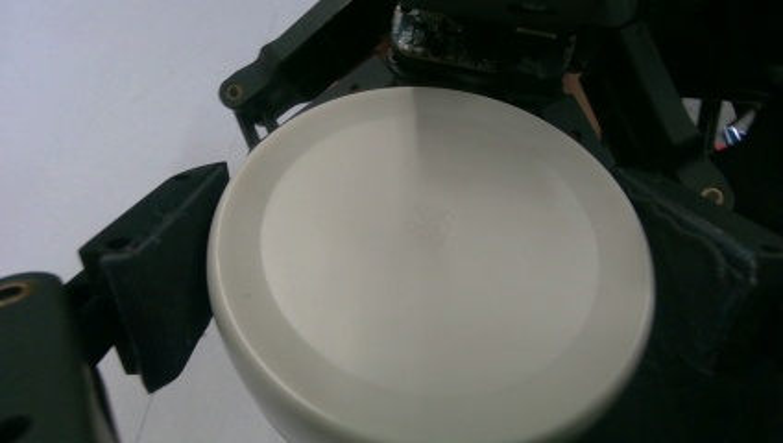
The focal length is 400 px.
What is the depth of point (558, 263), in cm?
7.3
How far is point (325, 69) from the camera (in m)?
0.136
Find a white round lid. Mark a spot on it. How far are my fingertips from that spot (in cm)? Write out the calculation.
Where the fingertips would meet: at (409, 204), depth ≈ 10.8 cm
White round lid: at (431, 270), depth ≈ 7.2 cm
Forward = object depth − fingertip depth = 7.2 − 10.8 = -3.6 cm
Right of the fingertips ≈ 0.2 cm
Down from the fingertips ≈ 1.3 cm
Distance = √(forward² + right² + down²) = √((-3.6)² + 0.2² + 1.3²) = 3.8 cm
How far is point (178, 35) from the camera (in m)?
0.372
